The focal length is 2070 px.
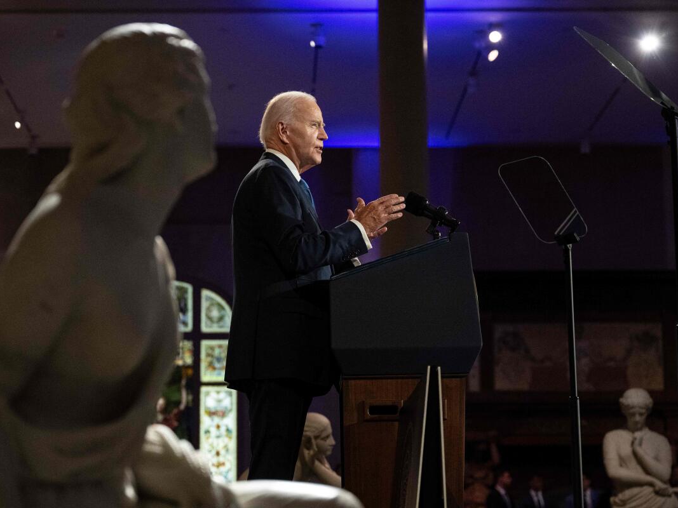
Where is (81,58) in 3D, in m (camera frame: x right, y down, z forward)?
(-0.31, -0.24, 2.53)

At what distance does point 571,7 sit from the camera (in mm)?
16452

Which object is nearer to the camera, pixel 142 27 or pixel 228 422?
pixel 142 27

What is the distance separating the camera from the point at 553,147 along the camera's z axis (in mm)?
24889

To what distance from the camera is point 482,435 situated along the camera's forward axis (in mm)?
22515

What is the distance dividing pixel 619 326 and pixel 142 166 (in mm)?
21417

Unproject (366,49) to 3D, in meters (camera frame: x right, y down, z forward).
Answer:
(0.24, -1.78, 18.06)

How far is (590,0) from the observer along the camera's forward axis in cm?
1614

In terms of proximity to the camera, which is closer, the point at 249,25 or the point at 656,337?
the point at 249,25

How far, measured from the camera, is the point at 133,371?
2391 mm

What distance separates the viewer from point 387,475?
536cm

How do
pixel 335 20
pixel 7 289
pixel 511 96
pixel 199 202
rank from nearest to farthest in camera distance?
pixel 7 289 < pixel 335 20 < pixel 511 96 < pixel 199 202

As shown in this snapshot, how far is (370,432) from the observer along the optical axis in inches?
212

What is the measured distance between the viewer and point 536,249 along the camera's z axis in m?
24.2

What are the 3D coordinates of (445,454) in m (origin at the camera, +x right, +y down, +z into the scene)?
(0.27, 0.51, 5.24)

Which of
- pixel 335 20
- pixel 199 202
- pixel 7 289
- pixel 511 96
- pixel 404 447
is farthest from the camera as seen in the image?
pixel 199 202

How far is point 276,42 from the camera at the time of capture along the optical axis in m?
17.7

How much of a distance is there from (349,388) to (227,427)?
18929mm

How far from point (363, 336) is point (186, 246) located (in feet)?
63.2

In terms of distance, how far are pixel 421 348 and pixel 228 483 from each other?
2.54m

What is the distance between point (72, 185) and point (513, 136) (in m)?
21.6

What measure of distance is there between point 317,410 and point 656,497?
29.1 ft
